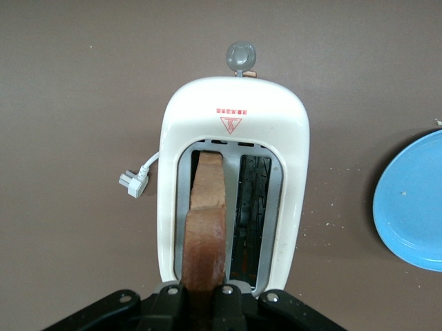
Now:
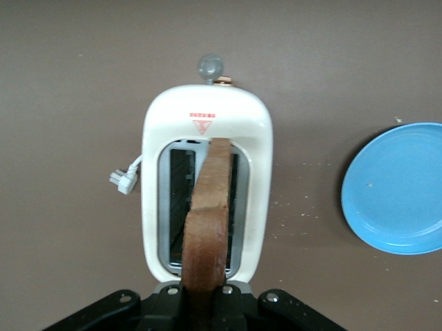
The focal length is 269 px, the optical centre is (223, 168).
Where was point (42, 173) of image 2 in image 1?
[48, 173]
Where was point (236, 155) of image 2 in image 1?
[269, 158]
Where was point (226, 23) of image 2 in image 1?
[250, 13]
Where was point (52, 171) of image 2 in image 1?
[58, 171]
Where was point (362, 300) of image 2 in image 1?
[389, 318]
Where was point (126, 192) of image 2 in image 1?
[135, 195]
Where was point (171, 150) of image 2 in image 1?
[193, 151]
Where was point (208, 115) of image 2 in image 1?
[238, 112]
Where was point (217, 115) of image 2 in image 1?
[248, 112]
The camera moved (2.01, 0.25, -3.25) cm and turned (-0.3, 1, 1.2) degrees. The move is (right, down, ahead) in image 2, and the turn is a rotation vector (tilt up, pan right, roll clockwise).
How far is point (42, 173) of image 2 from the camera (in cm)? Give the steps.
In image 1: (48, 173)
Lens distortion: small
Without the rotation = (48, 173) rotated by (0.3, -1, -1.2) degrees = (41, 175)
Parallax in y = 175 - 173 = 2 px, too small to triangulate
Depth by eye ≈ 45.0 cm
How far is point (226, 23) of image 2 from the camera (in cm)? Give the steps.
In image 1: (250, 13)
Lens distortion: small
Without the rotation = (250, 13) rotated by (0.3, -1, -1.2) degrees = (242, 11)
Parallax in x = 242 - 226 = 16 px
Pixels from centre = 242 - 223 = 19 px
Depth = (focal length * move right - pixels from centre * move ahead) / parallax = (269 * 2.01 - 19 * (-3.25)) / 16 = (540.69 - (-61.75)) / 16 = 602.44 / 16 = 37.7 cm
